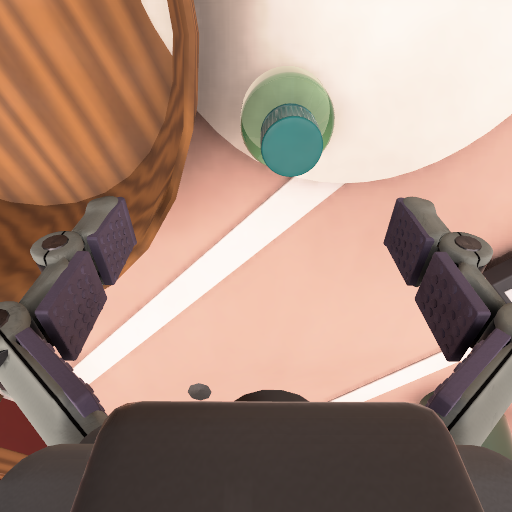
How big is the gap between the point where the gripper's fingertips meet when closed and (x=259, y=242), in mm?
185

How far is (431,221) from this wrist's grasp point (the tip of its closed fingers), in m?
0.063

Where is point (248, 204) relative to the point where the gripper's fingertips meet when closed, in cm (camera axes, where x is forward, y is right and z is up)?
(16.3, -0.9, 3.1)

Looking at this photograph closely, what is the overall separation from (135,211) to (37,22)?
125mm

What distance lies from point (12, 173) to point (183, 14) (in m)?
0.212

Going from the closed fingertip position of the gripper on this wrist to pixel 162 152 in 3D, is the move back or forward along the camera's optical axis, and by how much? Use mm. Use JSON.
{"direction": "forward", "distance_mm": 80}

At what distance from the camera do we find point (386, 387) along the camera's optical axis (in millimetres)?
486

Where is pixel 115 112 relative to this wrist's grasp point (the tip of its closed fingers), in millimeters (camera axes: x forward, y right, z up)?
(92, -99, 84)

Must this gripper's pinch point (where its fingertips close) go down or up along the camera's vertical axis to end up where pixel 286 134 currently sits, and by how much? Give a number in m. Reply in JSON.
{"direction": "up", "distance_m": 0.049}

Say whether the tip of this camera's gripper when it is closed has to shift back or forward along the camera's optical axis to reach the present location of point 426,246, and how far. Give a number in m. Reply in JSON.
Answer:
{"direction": "back", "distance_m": 0.027}

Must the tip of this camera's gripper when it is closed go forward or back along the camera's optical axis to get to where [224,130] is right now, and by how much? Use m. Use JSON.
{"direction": "forward", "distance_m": 0.104}

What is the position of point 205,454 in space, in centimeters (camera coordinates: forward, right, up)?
(2.7, -0.4, -1.6)

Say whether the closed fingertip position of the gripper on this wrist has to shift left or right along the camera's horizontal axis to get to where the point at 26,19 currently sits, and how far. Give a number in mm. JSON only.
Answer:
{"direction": "left", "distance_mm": 140}

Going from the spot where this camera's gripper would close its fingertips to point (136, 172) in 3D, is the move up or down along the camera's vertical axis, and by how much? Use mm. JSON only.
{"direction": "up", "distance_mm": 47}

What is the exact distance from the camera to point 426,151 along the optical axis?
24.9 centimetres

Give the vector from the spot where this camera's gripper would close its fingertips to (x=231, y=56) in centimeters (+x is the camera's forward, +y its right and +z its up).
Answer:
(6.7, -1.7, 10.8)

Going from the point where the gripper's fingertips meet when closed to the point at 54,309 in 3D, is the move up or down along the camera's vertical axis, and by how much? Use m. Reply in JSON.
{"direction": "down", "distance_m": 0.029}

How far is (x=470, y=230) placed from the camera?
0.319 meters

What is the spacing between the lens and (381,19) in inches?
7.66
